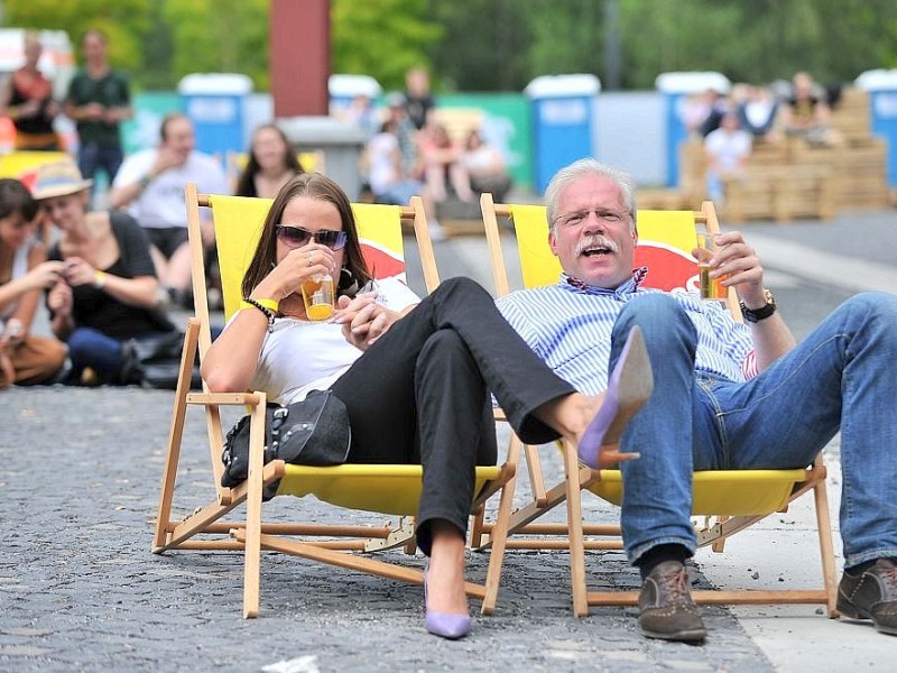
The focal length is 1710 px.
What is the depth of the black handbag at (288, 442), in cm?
419.9
